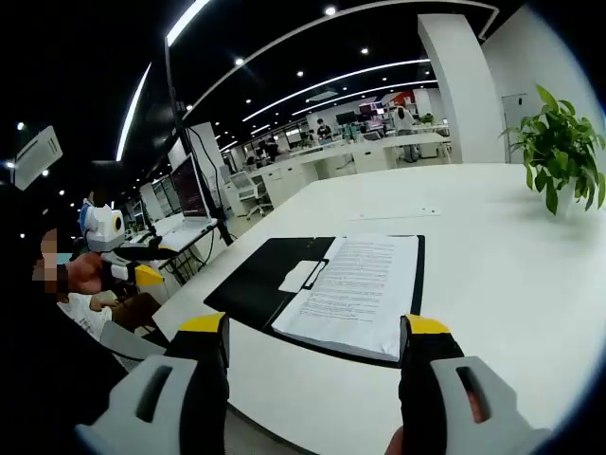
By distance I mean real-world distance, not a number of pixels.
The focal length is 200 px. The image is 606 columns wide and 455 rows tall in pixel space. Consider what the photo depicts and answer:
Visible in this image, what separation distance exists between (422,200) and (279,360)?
61.3 centimetres

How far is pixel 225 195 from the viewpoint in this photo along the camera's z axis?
3922mm

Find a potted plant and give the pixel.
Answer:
(558, 147)

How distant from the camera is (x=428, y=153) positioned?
3.968 metres

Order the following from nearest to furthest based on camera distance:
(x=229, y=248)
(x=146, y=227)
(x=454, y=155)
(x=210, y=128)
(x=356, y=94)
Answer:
1. (x=229, y=248)
2. (x=146, y=227)
3. (x=454, y=155)
4. (x=210, y=128)
5. (x=356, y=94)

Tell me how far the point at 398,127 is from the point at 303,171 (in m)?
2.695

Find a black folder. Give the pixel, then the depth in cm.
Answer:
(260, 279), 48.0 cm

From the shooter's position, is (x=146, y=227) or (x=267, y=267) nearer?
(x=267, y=267)

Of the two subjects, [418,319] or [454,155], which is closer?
[418,319]

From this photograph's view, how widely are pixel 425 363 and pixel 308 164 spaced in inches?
119.85

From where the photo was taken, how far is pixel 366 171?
2.344 m

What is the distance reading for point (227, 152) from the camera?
507.0cm

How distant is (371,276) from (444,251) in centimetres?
17.1

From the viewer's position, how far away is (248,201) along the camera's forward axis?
11.634ft

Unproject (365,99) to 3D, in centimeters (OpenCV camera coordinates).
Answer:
(173.7, -424.4, 520.1)

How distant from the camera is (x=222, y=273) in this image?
56.9cm

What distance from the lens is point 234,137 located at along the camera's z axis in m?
5.024

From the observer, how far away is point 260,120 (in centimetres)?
505.6

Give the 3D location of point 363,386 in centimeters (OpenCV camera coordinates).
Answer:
(6.6, 19.3, 19.1)
